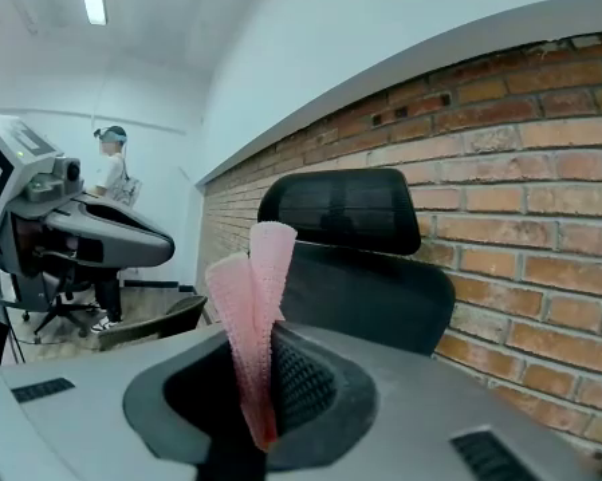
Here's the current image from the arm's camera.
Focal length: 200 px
**Question:** distance camera the spot at (402, 110)
**Answer:** From the viewpoint of this photo, the spot at (402, 110) is 19.8 inches away.

**Question:** depth from camera for the spot at (309, 201)
**Answer:** The camera is separated from the spot at (309, 201) by 19.3 inches.

**Question:** How much more distant than the spot at (351, 56) is the spot at (201, 257)?
**Answer:** Along the optical axis, the spot at (201, 257) is offset behind the spot at (351, 56) by 77.1 inches.

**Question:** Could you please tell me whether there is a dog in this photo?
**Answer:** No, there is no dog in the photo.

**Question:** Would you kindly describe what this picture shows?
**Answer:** A pink textured strip of material stands in the dark opening of a grey gripper, with a black mesh chair and a brick wall behind it and a person beside some grey equipment on the left.

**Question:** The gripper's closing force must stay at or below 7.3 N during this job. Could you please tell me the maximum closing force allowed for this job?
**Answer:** The maximum closing force allowed is 7.3 N.

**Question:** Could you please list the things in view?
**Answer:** In view are a pink textured strip, a grey and black gripper, a black mesh chair, a brick wall, a white wall, a ceiling light, grey equipment and a person.

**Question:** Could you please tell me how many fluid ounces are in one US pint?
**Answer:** 16 US fluid ounces

**Question:** Need to know the nearer one: the folded pink cloth @ (255, 300) or the spot at (134, 55).
**Answer:** Between the folded pink cloth @ (255, 300) and the spot at (134, 55), the lens is nearest to the folded pink cloth @ (255, 300).

